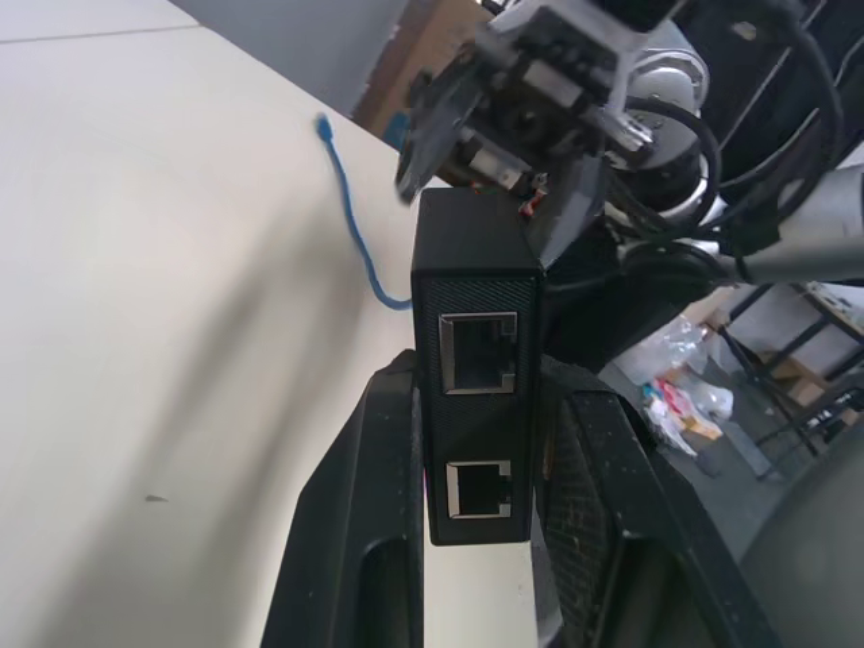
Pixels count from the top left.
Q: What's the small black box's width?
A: 0.019 meters
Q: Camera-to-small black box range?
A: 0.080 meters
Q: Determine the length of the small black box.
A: 0.071 meters
